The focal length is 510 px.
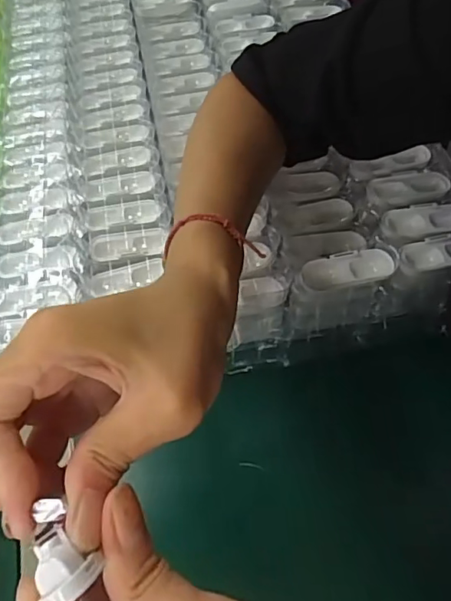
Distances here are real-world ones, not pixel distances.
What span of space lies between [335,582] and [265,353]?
149 millimetres

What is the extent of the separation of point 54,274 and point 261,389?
0.18m

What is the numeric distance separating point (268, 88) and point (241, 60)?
51mm

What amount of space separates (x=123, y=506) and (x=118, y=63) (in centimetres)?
46.7

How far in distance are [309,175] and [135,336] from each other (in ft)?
0.98

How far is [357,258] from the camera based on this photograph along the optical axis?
14.87 inches

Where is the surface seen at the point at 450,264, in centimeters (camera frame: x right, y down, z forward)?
(15.9, -2.8, 38.1)

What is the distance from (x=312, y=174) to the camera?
442mm

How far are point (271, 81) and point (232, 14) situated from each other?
0.26 meters

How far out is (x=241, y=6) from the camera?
521mm

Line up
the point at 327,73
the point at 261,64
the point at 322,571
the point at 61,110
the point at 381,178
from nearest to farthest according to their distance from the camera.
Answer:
the point at 327,73, the point at 261,64, the point at 322,571, the point at 381,178, the point at 61,110

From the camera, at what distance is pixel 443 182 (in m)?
0.42

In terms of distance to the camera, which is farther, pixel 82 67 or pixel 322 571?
pixel 82 67

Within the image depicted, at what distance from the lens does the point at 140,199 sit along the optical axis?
42.3 cm

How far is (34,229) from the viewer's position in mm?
407

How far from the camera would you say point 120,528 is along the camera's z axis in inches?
7.04

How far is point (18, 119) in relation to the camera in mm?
467

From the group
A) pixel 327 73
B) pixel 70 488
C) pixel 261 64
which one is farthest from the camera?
pixel 261 64

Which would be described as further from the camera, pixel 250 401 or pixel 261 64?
pixel 250 401

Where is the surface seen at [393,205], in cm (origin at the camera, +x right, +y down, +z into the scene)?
(13.1, -7.7, 40.7)

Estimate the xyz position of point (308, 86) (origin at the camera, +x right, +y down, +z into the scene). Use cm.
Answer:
(5.1, -13.1, 30.1)

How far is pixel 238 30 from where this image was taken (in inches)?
20.13
